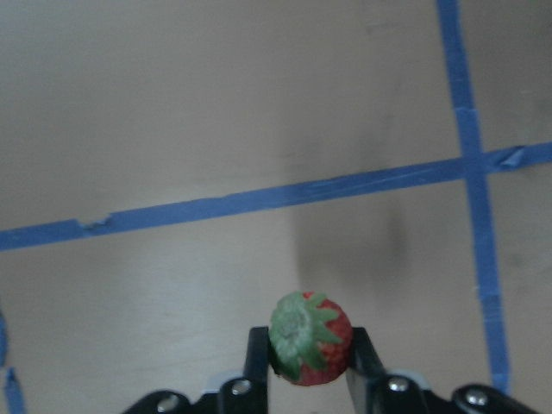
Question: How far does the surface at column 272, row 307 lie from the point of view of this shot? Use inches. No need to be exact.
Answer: Roughly 8 inches.

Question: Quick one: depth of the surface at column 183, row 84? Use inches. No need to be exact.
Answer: Roughly 7 inches.

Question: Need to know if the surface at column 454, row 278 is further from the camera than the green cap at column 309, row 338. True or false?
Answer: True.

